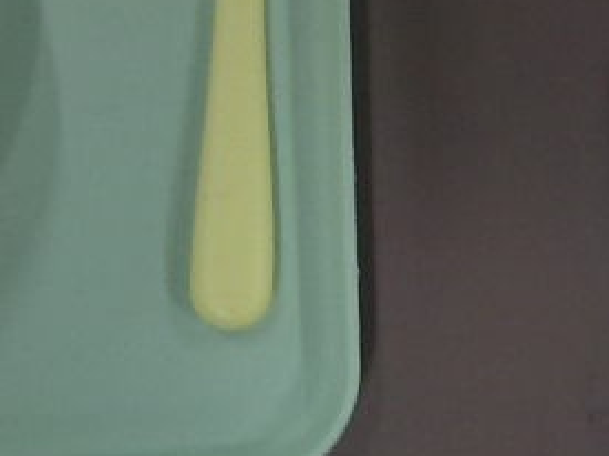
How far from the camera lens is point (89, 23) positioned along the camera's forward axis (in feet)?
0.89

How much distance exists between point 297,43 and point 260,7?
0.01 m

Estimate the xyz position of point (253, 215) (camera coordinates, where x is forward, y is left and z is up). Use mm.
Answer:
(275, 13, 3)

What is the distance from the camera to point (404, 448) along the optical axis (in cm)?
29.4

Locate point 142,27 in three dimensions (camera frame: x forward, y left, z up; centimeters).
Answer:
(27.1, 4.2, 5.2)

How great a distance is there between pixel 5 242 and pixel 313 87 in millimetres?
91

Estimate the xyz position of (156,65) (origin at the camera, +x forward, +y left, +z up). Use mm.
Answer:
(272, 39, 43)

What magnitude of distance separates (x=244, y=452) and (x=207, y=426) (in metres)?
0.01

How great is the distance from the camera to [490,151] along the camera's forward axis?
0.928ft

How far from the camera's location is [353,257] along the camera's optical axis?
0.892 feet

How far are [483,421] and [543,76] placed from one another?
100 millimetres

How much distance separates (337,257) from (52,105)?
85mm

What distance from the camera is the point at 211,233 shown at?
276mm

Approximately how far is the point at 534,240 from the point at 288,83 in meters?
0.08

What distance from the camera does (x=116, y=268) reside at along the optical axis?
279 millimetres

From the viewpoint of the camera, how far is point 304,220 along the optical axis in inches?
10.99

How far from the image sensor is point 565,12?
278mm

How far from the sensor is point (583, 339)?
29.3 centimetres
